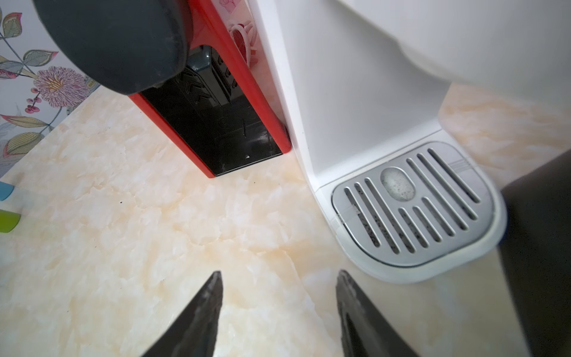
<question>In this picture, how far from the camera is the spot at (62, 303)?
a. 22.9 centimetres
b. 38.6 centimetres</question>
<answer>a. 22.9 centimetres</answer>
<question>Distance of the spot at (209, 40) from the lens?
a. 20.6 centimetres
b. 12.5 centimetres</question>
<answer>b. 12.5 centimetres</answer>
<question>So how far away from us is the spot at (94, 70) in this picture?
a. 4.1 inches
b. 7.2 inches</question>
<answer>a. 4.1 inches</answer>
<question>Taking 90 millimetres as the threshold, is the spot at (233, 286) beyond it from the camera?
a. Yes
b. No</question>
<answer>a. Yes</answer>
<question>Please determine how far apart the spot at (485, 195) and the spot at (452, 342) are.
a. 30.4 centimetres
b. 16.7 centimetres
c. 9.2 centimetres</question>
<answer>c. 9.2 centimetres</answer>
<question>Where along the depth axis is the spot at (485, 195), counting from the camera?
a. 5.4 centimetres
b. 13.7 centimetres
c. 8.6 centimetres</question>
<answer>b. 13.7 centimetres</answer>
